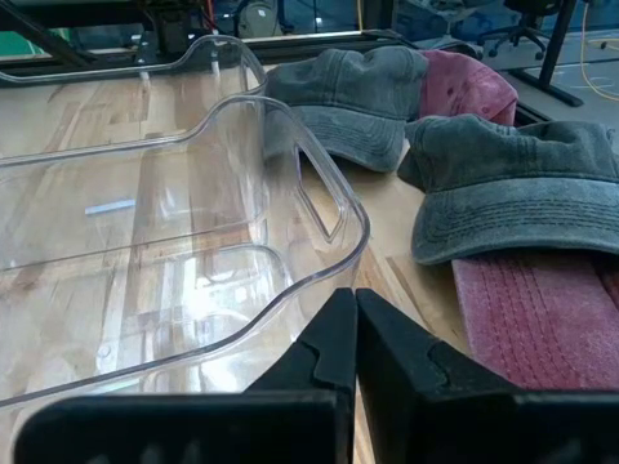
Is the surface at column 22, row 397 nearer than 0.1 m to the camera or not?
=> nope
Is the surface at column 190, row 321 nearer than 0.5 m to the camera or not?
=> yep
Is the surface at column 521, row 83 nearer than 2.3 m to the camera or not?
=> nope
Is the surface at column 498, row 172 nearer than 0.2 m to the camera or not?
=> nope
Is the surface at column 610, row 29 nearer than 6 m to the camera or not?
=> yep
Is the surface at column 458, row 110 nearer than 0.18 m to the camera or not?
=> nope
Estimate the camera's range to the surface at column 239, row 70.
=> 0.652 m
Distance from the surface at column 521, row 83 to the surface at column 22, row 397?
=> 3.624 m
